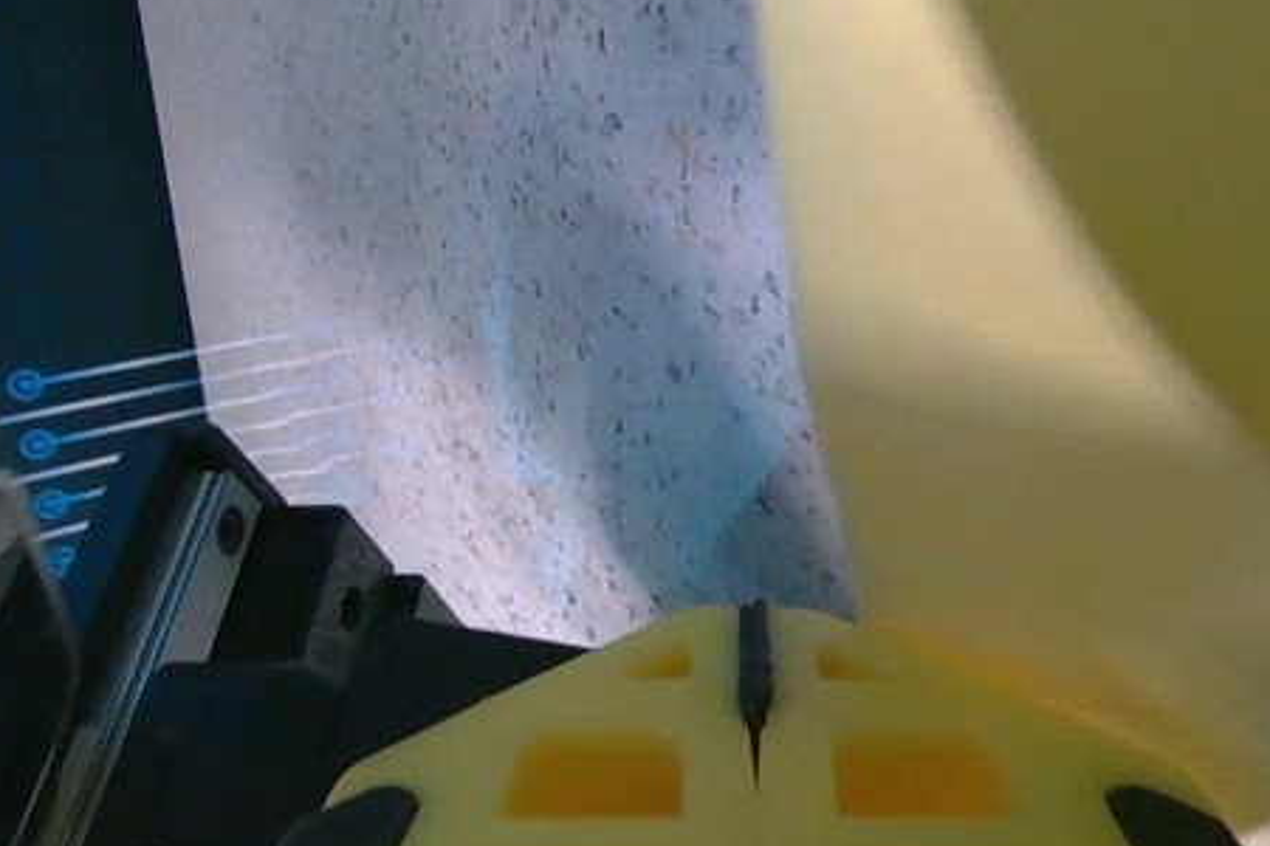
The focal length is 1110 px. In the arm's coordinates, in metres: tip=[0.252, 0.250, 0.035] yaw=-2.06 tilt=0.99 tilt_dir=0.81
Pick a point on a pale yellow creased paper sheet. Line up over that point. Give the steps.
Pale yellow creased paper sheet: pixel (1251, 7)
Where the gripper would land: (998, 571)
Gap right in the picture ≈ 0.027 m
Gap up in the picture ≈ 0.054 m
Picture right, in the arm's axes = (cos(yaw), sin(yaw)) = (cos(-2.06), sin(-2.06)) = (-0.470, -0.883)
Picture up, in the arm's axes = (-sin(yaw), cos(yaw)) = (0.883, -0.470)
Move = gap right · picture right + gap up · picture up = 0.027 · (-0.470, -0.883) + 0.054 · (0.883, -0.470) = (0.035, -0.049) m
Goal = tip + move = (0.252, 0.250) + (0.035, -0.049) = (0.287, 0.201) m
Length of the move = √(0.035² + (-0.049)²) = 0.060 m
Lined up before moving (within 0.02 m)? 0.060 ≥ 0.02, so no
